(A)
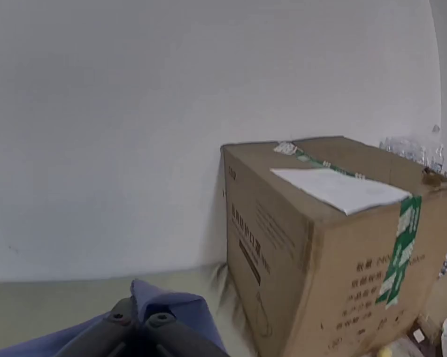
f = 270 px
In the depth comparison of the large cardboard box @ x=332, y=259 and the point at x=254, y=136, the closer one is the large cardboard box @ x=332, y=259.
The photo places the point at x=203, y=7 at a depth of 0.829 m.
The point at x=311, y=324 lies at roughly 0.516 m from the camera.
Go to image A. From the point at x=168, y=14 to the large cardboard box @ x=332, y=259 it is 0.866 m.
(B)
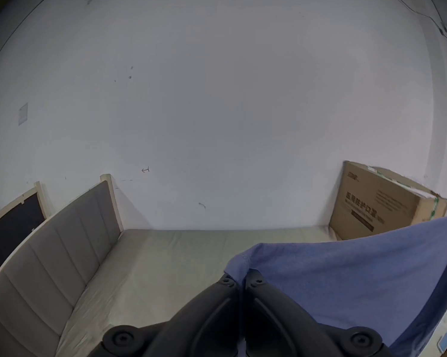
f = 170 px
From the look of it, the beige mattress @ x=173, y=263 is 0.755 m from the camera.
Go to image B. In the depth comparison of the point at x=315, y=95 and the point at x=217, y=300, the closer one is the point at x=217, y=300.
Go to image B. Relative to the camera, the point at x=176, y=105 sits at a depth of 0.846 m.
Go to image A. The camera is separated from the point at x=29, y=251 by 0.888 m.
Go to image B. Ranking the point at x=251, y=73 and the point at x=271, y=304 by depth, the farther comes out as the point at x=251, y=73.
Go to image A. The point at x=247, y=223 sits 0.798 m from the camera.
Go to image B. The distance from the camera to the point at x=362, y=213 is 0.747 m.
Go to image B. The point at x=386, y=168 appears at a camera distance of 0.955 m.
